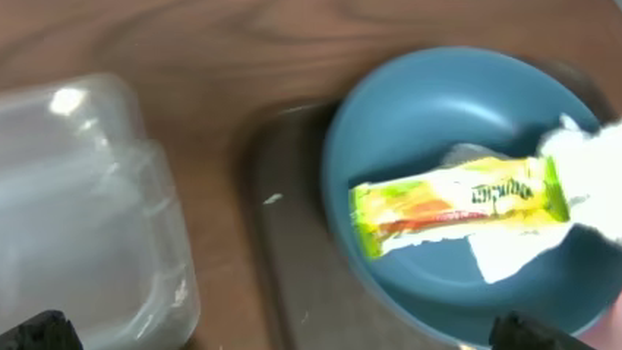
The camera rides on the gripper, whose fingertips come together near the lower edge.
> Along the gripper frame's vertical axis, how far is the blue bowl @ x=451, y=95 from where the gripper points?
1.4 in down
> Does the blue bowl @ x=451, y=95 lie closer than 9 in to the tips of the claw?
No
